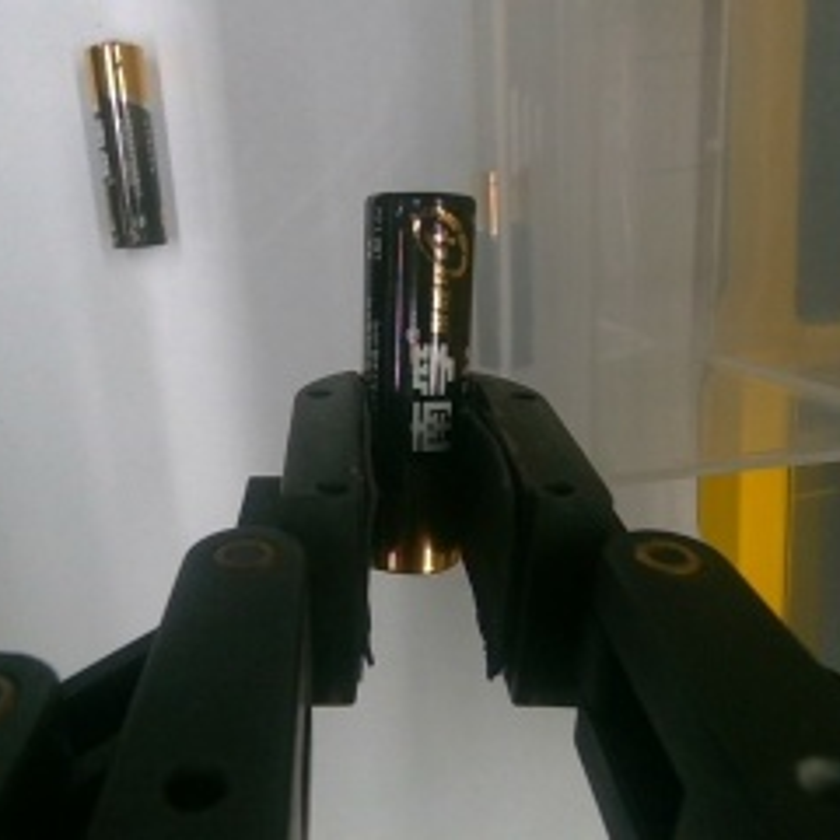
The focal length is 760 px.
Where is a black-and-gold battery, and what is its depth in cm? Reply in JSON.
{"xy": [120, 68], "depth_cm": 18.5}
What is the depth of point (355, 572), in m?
0.08
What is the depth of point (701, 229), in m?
0.23
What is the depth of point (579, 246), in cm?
22.5
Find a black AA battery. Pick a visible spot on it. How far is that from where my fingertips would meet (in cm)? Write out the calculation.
Where the fingertips would meet: at (412, 464), depth ≈ 11.2 cm
Black AA battery: at (418, 222), depth ≈ 9.0 cm
Ahead = object depth - fingertip depth = 9.0 - 11.2 = -2.2 cm
Right of the fingertips ≈ -0.1 cm
Down from the fingertips ≈ -3.0 cm
Distance = √(ahead² + right² + down²) = √((-2.2)² + (-0.1)² + (-3.0)²) = 3.7 cm
